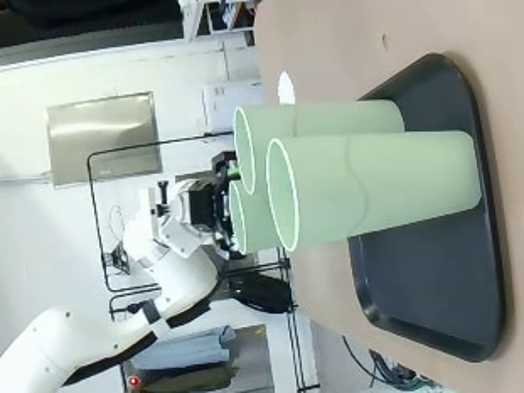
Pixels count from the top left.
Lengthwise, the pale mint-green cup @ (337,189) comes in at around 16.8 centimetres.
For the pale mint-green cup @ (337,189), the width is 7.0 centimetres.
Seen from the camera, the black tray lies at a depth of 58.3 centimetres.
